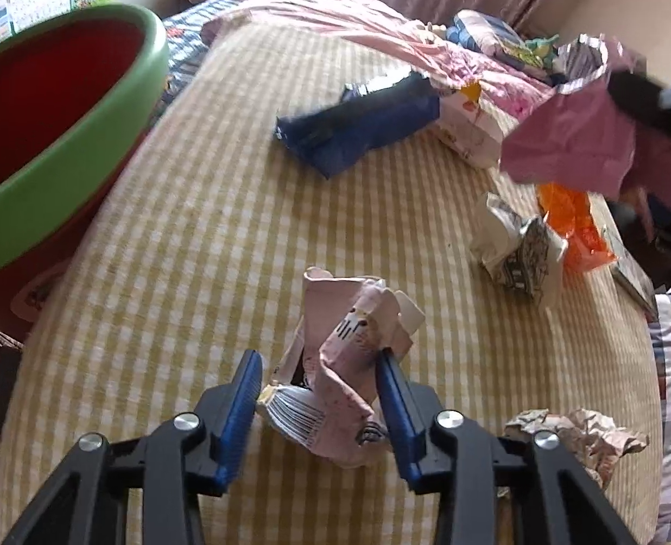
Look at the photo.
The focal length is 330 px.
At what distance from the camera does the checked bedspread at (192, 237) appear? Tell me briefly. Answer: Roughly 14.4 cm.
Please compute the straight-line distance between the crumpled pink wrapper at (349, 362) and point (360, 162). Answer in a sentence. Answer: The distance is about 14.4 cm.
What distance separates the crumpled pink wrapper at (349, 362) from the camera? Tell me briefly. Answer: Maybe 10.4 cm.
